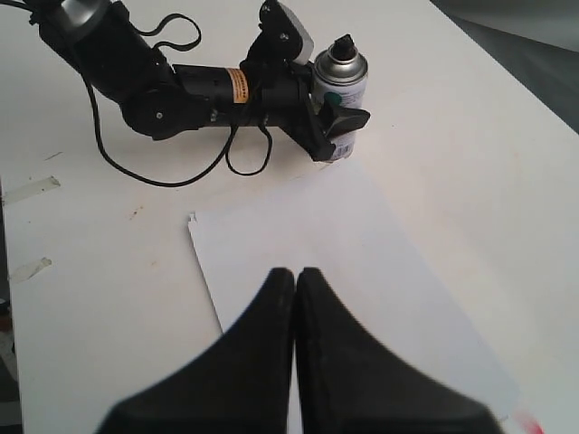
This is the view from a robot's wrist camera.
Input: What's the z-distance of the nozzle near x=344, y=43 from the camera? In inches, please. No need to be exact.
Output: about 18 in
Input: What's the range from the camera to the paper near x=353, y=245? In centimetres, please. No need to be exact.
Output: about 49 cm
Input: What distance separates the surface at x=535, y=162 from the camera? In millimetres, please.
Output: about 560 mm
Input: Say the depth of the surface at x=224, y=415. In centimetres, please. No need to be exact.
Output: about 5 cm
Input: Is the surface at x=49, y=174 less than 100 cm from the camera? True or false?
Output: true
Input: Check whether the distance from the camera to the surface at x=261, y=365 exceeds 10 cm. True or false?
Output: false
